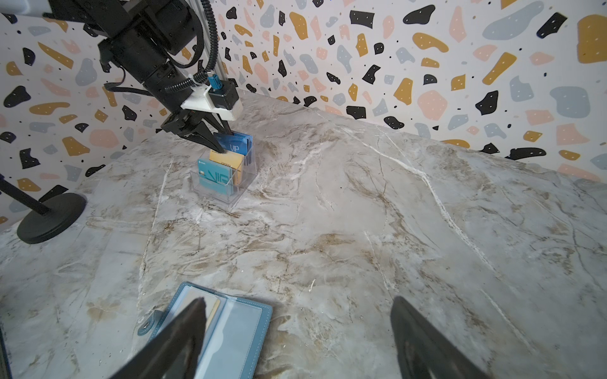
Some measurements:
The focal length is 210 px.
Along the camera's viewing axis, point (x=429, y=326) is 74 millimeters out.
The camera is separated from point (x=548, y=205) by 336 millimeters.
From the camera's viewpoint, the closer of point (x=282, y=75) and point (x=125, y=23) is point (x=125, y=23).
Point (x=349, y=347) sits 255 millimeters from the camera.
